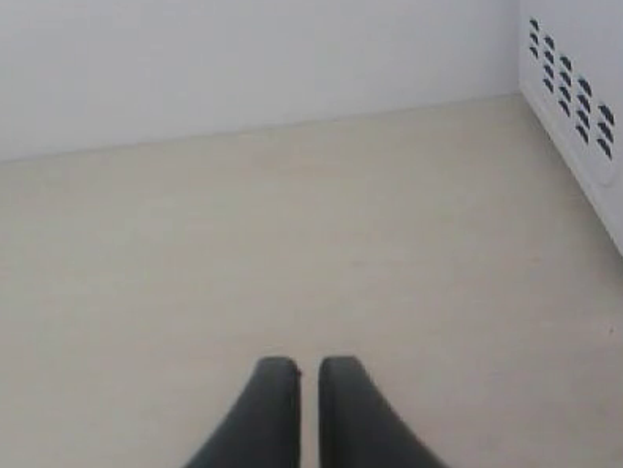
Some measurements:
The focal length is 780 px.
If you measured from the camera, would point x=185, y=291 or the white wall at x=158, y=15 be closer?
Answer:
Point x=185, y=291, I think.
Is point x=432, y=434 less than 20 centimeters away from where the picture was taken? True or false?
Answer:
False.
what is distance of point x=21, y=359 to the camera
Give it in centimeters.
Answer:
About 43.3 centimeters from the camera.
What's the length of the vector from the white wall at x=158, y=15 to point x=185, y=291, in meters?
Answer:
I get 0.243 meters.
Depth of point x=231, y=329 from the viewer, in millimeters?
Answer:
Close to 431 millimeters.
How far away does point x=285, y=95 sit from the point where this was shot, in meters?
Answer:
Depth: 0.636 meters.
